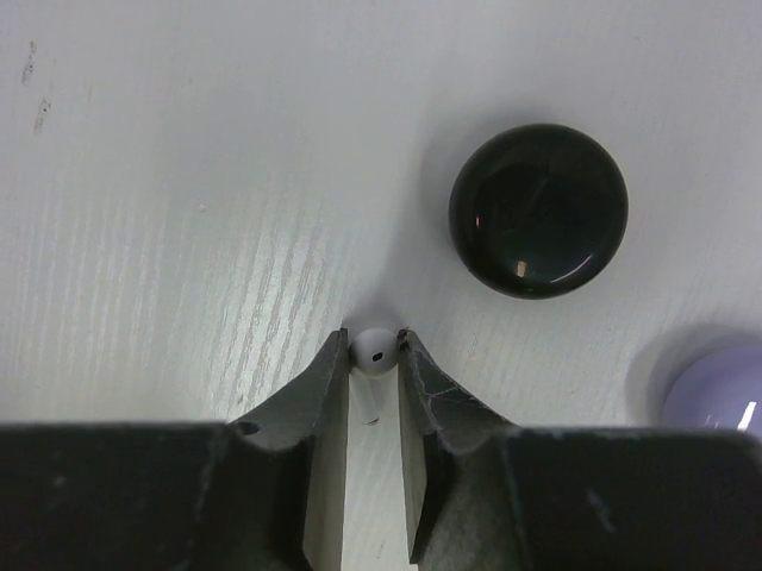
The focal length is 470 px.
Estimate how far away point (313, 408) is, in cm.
8.5
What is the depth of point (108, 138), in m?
0.146
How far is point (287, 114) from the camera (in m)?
0.142
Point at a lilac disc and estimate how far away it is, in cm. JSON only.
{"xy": [718, 393], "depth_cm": 13.2}
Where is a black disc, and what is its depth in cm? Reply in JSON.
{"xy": [538, 202], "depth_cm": 12.6}
